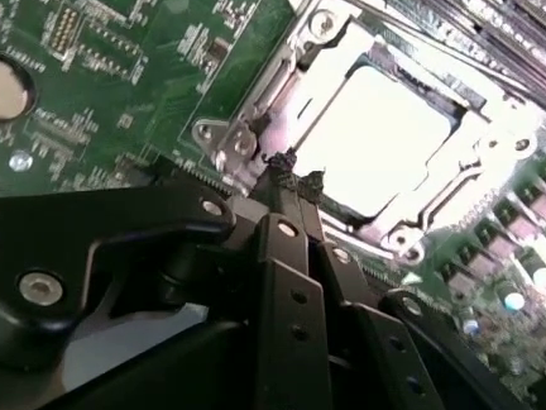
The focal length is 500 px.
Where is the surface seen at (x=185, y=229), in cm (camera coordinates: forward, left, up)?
(10.1, 1.8, -0.5)

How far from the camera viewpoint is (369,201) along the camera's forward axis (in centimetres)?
18.0

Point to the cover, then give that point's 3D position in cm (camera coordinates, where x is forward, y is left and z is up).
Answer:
(279, 117), at (16.5, -0.2, 2.8)

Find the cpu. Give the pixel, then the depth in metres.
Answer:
[381,137], 0.168 metres

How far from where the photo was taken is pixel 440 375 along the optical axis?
0.338ft

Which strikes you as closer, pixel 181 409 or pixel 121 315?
pixel 181 409

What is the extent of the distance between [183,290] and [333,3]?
0.316 ft

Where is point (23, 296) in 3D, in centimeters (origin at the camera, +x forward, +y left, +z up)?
(6.7, 3.5, -1.3)

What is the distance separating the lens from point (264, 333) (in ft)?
0.255

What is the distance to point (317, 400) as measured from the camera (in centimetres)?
6.9

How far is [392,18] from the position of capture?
6.09 inches

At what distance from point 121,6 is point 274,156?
0.066 metres

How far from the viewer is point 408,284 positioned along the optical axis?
209 mm

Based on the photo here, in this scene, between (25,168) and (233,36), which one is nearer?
(233,36)

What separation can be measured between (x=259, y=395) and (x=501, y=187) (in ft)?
0.493

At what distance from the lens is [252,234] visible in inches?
4.73

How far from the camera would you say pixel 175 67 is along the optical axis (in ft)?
0.537

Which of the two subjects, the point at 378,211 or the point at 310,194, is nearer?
the point at 310,194

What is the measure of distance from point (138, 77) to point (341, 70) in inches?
2.59
